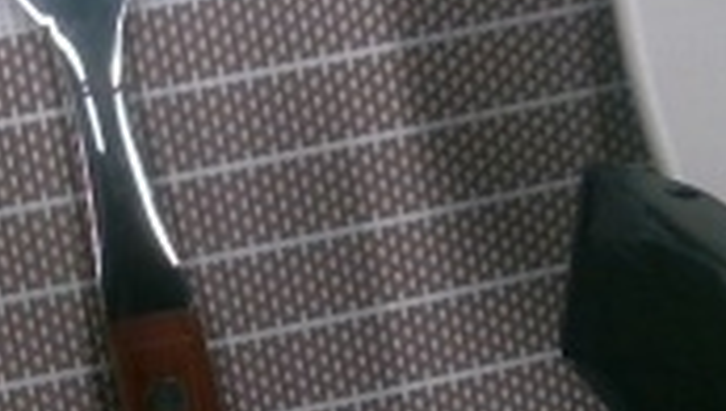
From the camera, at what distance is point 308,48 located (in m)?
0.135

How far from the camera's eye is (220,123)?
0.134m

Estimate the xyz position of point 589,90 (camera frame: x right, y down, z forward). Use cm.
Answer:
(3.3, -1.8, 14.7)

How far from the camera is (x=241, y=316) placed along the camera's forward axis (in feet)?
0.452

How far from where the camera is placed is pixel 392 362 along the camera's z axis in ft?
0.473

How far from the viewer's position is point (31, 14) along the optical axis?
0.410 ft

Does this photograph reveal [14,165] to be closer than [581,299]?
No

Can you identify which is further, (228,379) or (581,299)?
(228,379)

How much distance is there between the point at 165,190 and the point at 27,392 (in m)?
0.037

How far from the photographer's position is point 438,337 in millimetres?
145

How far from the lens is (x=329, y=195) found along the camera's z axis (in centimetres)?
13.9

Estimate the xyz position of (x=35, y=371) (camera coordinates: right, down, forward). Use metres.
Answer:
(-0.049, 0.025, 0.132)

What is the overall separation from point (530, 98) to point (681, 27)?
33 mm

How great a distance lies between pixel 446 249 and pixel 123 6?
2.39 inches

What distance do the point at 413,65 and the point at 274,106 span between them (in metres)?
0.022

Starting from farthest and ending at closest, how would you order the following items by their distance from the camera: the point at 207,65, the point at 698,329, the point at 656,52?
the point at 207,65 > the point at 656,52 > the point at 698,329

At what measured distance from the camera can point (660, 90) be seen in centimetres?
11.3

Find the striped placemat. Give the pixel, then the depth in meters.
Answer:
[396,85], 0.139 meters
